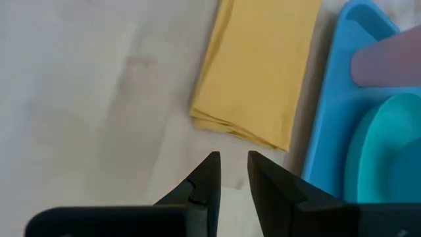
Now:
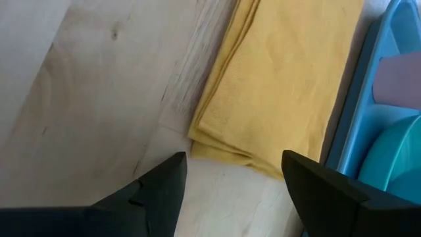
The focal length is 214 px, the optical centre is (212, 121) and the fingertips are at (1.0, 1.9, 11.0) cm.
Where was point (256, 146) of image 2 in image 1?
[234, 118]
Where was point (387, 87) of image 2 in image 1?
[363, 73]
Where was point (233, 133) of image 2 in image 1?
[216, 110]
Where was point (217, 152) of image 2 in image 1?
[207, 122]
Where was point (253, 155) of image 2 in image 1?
[233, 124]
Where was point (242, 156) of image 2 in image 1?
[225, 125]
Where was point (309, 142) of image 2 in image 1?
[282, 119]
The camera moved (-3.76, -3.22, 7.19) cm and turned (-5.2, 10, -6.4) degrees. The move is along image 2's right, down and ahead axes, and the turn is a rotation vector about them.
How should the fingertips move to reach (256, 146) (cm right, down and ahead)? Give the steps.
Match in image 1: (234, 118)
Lens distortion: small
Without the rotation = (234, 118) rotated by (5.2, -10, 6.4) degrees = (198, 99)
Parallax in x = 198 - 256 = -58 px
Pixels from centre = 198 - 212 = -14 px
Depth = (focal length × move right - pixels from centre × move ahead) / parallax = (214 × (-3.76) - (-14) × 7.19) / (-58) = (-804.64 - (-100.66)) / (-58) = -703.98 / (-58) = 12.1 cm
Right of the camera = (x - centre x) × depth / focal length = (256 - 212) × 12.1 / 214 = 2.5 cm
Down from the camera = (y - centre y) × depth / focal length = (146 - 121) × 12.1 / 214 = 1.4 cm
Offset = (right, down, depth) - fingertips = (2.5, 1.4, 12.1) - (1.0, 1.9, 11.0) = (1.5, -0.5, 1.1) cm
Between the fingers? maybe
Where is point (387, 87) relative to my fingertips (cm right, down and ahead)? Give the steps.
Match in image 1: (363, 73)
Lens distortion: small
Without the rotation = (363, 73) rotated by (5.2, -10, 6.4) degrees = (320, 72)
Parallax in x = 320 - 387 = -67 px
Pixels from centre = 320 - 212 = 108 px
Depth = (focal length × move right - pixels from centre × move ahead) / parallax = (214 × (-3.76) - 108 × 7.19) / (-67) = (-804.64 - 776.52) / (-67) = -1581.16 / (-67) = 23.6 cm
Right of the camera ≈ 19.7 cm
Down from the camera ≈ -3.7 cm
Offset = (right, down, depth) - fingertips = (19.7, -3.7, 23.6) - (1.0, 1.9, 11.0) = (18.7, -5.6, 12.6) cm
Between the fingers? no
